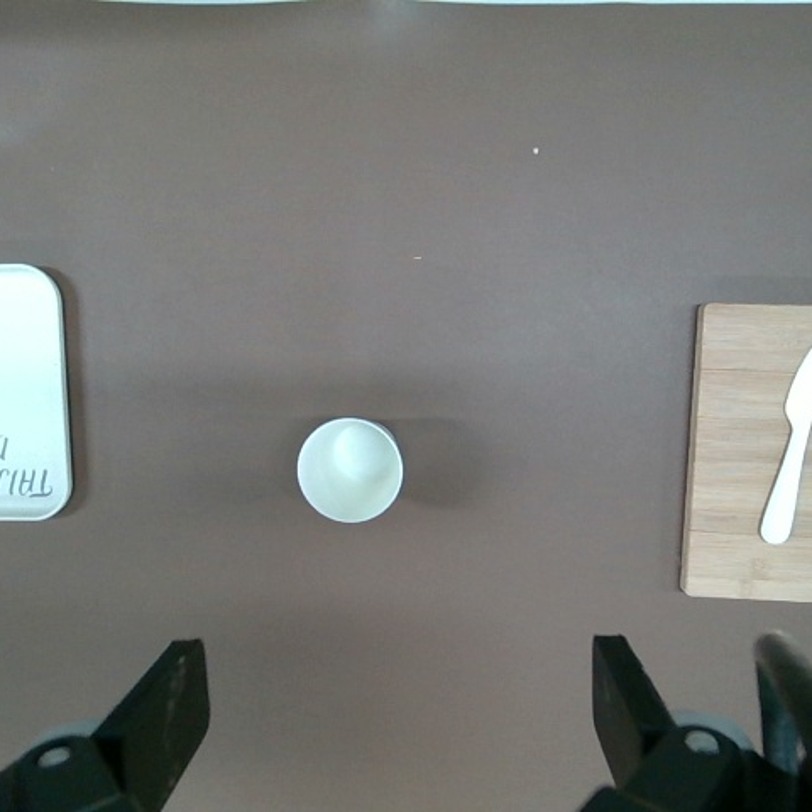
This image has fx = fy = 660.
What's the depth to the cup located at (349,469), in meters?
0.529 m
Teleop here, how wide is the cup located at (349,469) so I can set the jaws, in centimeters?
7.7 cm
